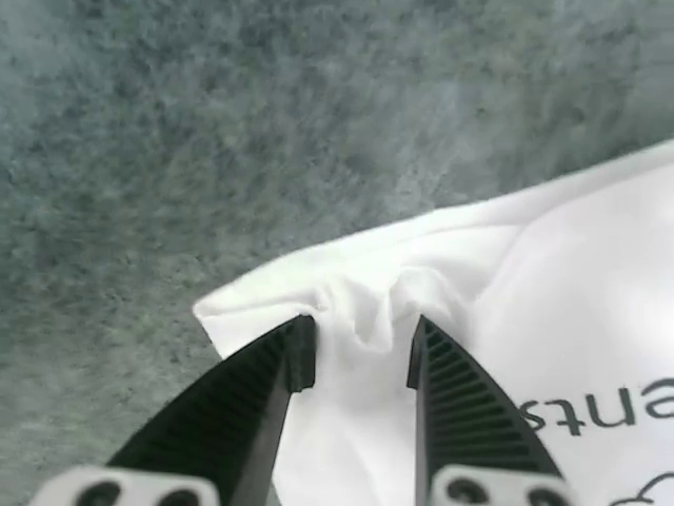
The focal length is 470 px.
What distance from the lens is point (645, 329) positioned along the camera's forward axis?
124 millimetres

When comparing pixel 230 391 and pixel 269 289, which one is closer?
pixel 230 391

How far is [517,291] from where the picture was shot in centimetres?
12.3

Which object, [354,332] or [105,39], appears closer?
[105,39]

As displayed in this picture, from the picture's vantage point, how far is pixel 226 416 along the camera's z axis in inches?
3.61

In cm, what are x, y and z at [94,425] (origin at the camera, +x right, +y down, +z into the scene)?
(-7.9, 5.4, 14.9)

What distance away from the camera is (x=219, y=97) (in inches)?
4.30

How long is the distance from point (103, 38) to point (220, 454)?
90mm

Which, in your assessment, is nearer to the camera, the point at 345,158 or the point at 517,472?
the point at 517,472

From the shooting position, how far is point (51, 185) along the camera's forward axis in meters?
0.117

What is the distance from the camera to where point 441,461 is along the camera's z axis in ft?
0.269

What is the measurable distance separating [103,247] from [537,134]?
11.2cm

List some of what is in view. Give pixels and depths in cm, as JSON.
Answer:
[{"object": "white shirt", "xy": [506, 317], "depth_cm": 12.6}]

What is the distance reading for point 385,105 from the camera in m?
0.110

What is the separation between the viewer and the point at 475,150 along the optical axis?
11.4 centimetres

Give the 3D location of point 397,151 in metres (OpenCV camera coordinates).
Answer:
(0.012, -0.025, 0.114)

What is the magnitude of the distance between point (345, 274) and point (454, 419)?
0.046m

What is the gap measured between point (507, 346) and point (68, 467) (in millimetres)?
144
